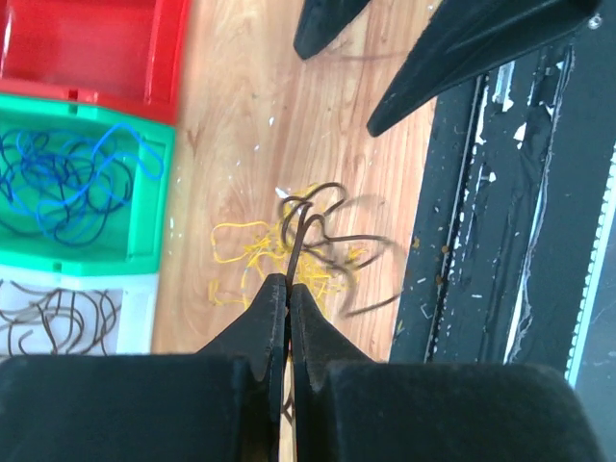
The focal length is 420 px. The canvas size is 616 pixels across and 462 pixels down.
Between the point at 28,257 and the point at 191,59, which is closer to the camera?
the point at 28,257

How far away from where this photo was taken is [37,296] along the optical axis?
367 mm

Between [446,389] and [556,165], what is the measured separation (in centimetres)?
39.3

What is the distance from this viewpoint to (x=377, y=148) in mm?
364

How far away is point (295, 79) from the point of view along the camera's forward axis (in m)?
0.359

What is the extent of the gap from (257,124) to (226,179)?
0.055 m

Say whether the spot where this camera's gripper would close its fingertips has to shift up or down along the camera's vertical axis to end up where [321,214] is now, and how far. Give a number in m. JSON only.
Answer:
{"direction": "up", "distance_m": 0.035}

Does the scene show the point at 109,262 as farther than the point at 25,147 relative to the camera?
No

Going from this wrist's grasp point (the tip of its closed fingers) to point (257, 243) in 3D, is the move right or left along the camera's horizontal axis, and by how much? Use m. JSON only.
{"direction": "left", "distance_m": 0.038}

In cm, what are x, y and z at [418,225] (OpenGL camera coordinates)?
(9.7, 0.5, -37.4)

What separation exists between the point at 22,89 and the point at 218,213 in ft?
0.558

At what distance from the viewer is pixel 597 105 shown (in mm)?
360

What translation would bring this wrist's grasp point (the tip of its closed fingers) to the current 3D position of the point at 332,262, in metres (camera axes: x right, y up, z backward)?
(0.028, -0.008, -0.222)

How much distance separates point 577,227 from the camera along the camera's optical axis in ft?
1.204

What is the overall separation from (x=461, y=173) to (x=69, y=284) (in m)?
0.327

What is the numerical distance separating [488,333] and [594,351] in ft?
0.308

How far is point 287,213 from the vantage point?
367mm

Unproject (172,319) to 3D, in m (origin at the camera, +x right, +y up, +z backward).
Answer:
(-0.124, -0.080, -0.373)

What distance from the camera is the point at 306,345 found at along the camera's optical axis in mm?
86

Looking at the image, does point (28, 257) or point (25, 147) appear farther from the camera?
point (25, 147)

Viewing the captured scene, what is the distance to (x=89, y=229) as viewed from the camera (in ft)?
1.180

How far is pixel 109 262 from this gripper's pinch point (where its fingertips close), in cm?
21.2

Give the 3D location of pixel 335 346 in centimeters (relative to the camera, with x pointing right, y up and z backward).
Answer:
(0.6, -2.4, -8.6)

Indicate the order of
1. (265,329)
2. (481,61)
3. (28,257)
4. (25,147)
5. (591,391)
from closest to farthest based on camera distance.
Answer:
(265,329)
(481,61)
(28,257)
(25,147)
(591,391)

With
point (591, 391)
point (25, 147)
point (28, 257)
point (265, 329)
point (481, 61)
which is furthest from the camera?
point (591, 391)

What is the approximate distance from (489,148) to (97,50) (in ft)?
1.153

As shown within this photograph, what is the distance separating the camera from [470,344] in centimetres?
37.7
